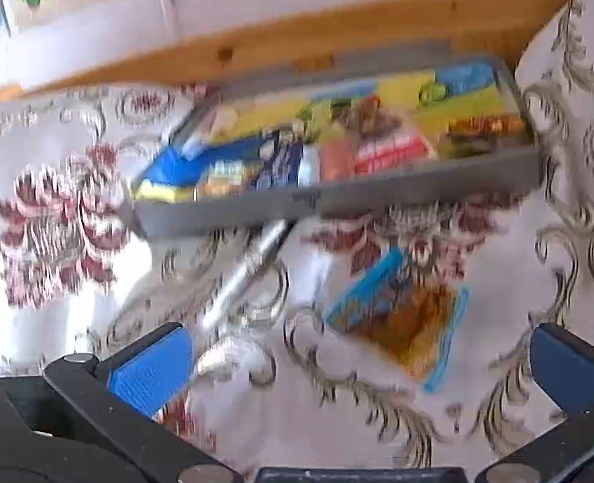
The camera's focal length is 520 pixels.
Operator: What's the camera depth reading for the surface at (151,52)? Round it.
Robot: 64 cm
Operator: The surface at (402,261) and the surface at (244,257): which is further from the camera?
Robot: the surface at (244,257)
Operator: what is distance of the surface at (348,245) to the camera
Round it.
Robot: 39 cm
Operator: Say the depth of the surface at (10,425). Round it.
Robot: 7 cm
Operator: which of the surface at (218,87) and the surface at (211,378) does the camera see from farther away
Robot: the surface at (218,87)
